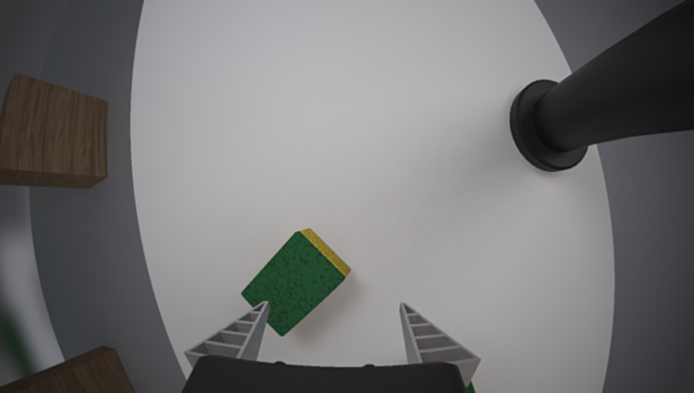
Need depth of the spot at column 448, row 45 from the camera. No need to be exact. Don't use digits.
Twenty-four centimetres.
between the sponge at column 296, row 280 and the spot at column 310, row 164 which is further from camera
The spot at column 310, row 164.
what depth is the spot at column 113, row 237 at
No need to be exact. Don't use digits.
One hundred forty-eight centimetres.
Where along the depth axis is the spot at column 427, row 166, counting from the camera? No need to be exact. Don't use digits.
Twenty-four centimetres.
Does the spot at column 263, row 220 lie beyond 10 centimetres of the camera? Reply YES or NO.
YES.
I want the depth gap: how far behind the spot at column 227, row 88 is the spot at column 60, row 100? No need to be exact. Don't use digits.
Seventy-nine centimetres.
